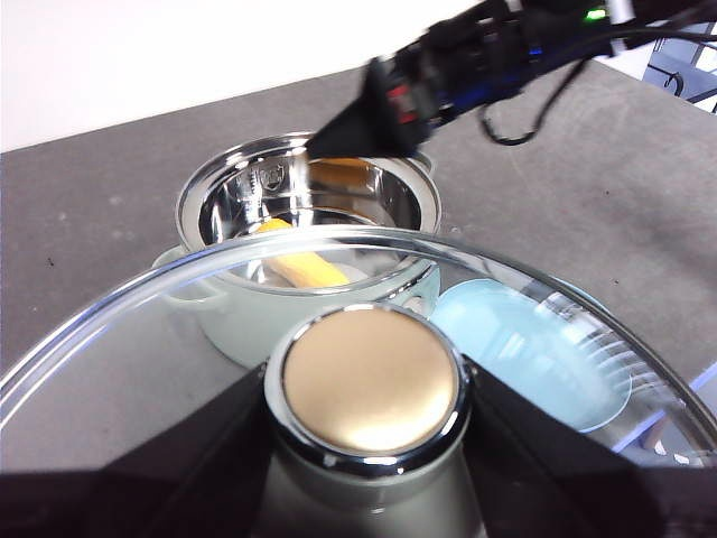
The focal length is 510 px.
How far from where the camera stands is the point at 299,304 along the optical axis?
1.255 feet

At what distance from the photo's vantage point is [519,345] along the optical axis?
18.6cm

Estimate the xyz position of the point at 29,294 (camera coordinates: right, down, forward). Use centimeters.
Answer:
(-36.7, 2.7, 55.6)

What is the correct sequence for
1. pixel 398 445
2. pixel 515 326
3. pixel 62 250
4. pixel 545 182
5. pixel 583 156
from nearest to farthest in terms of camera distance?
pixel 398 445 → pixel 515 326 → pixel 62 250 → pixel 545 182 → pixel 583 156

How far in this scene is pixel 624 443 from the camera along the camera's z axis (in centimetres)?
15.4

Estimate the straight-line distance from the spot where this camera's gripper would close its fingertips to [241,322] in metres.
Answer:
0.319

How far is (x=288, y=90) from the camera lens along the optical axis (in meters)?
0.922

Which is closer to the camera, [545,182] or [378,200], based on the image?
[378,200]

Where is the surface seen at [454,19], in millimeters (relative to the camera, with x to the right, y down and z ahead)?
(59, -169, 346)

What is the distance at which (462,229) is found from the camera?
2.163 ft

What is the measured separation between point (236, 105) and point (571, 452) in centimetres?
88.6

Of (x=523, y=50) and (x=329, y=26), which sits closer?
(x=523, y=50)

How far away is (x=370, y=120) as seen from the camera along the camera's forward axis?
1.248 feet

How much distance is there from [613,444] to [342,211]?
1.424 feet

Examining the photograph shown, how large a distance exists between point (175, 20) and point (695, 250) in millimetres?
798

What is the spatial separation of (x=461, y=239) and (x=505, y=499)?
0.564m

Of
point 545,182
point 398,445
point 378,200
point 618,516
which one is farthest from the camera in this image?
point 545,182

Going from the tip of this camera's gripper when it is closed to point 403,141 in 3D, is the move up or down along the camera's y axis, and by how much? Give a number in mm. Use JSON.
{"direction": "up", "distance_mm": 120}

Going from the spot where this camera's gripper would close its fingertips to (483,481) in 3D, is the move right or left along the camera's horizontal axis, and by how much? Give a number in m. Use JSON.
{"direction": "right", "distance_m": 0.024}

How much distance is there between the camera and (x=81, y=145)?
77.0cm

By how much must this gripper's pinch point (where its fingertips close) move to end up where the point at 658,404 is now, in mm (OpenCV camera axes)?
(86, 13, 19)

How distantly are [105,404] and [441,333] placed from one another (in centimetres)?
39.7

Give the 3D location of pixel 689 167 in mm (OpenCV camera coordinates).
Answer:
(488, -154, 773)

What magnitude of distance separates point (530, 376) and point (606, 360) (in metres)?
0.026

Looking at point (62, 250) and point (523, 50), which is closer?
point (523, 50)

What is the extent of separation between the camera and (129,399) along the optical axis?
429 millimetres

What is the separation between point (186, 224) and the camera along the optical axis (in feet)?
1.451
